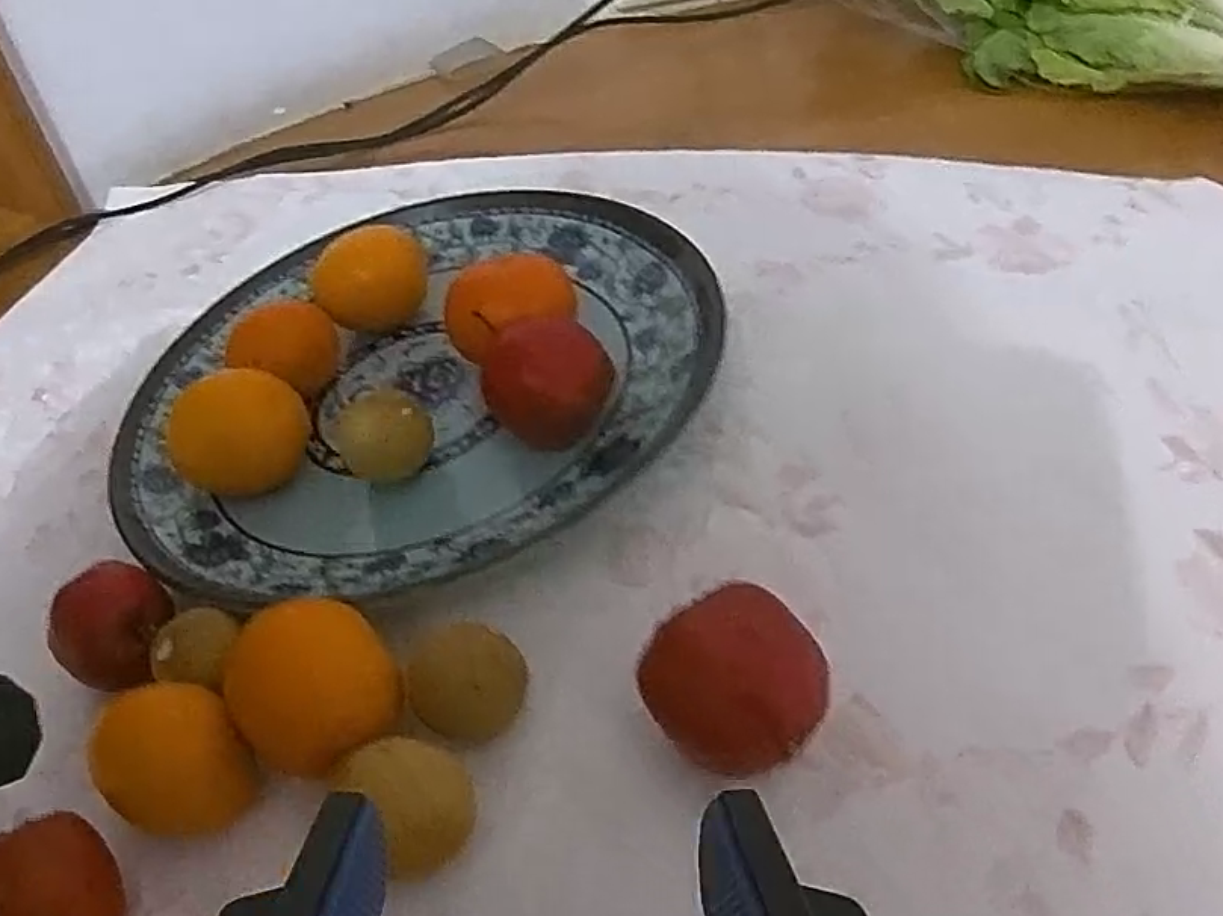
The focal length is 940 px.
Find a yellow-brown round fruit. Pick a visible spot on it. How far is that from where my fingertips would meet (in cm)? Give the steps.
Where the fingertips would meet: at (552, 838), depth ≈ 12.9 cm
Yellow-brown round fruit: at (424, 792), depth ≈ 15.7 cm
Forward = object depth − fingertip depth = 15.7 − 12.9 = 2.8 cm
Right of the fingertips ≈ -2.2 cm
Down from the fingertips ≈ 0.0 cm
Total distance = √(forward² + right² + down²) = √(2.8² + (-2.2)² + 0.0²) = 3.6 cm
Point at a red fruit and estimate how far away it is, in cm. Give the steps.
Pixel: (735, 677)
Edges: (681, 612), (794, 754)
Span in the image = √((794 − 681)² + (754 − 612)²) = 181 px
Actual span ≈ 3.1 cm
Depth = focal length × actual span / span in the image = 940 × 3.1 / 181 = 16.1 cm
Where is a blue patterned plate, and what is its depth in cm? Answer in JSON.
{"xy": [331, 534], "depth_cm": 22.4}
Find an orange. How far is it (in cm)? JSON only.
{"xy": [315, 683], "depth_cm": 16.7}
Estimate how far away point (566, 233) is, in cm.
28.1
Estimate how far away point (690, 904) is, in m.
0.153
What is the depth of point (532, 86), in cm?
42.3
